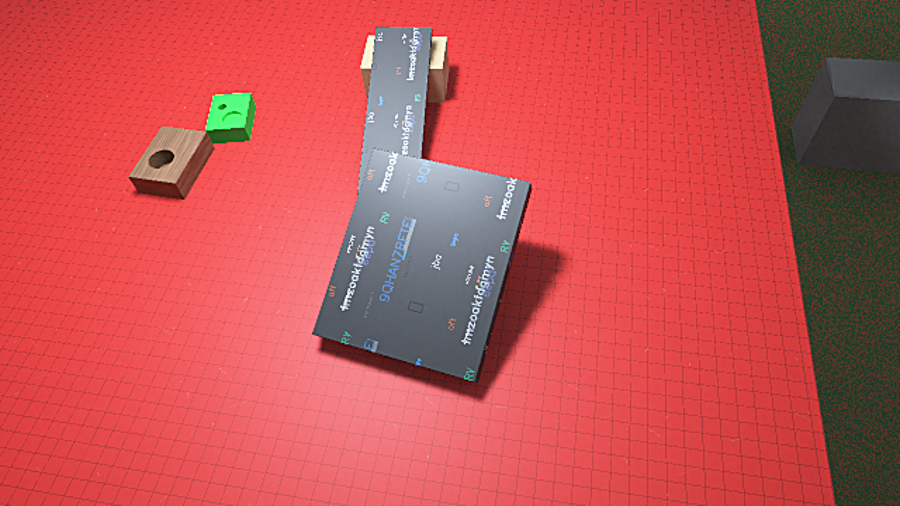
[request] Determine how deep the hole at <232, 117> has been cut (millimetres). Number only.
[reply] 4
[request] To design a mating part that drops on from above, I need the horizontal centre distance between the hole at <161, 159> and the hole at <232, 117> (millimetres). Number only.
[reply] 94
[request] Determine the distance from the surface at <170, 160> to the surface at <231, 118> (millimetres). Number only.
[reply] 84
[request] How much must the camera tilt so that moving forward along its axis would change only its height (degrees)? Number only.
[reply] 36
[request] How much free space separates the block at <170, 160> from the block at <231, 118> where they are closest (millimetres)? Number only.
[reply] 6
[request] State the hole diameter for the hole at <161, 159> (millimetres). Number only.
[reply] 29
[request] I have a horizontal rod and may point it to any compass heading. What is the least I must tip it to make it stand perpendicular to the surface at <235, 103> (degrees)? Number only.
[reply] 90
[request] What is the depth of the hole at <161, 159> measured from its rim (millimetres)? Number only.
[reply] 21
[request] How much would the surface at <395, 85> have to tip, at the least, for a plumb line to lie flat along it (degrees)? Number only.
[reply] 72
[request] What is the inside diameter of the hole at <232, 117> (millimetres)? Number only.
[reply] 23
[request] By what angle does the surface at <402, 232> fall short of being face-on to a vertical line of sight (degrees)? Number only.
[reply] 23
